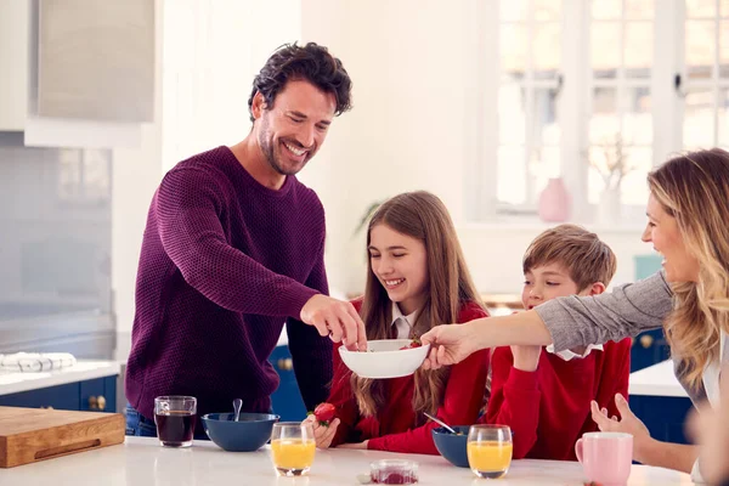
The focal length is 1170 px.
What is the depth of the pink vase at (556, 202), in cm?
682.4
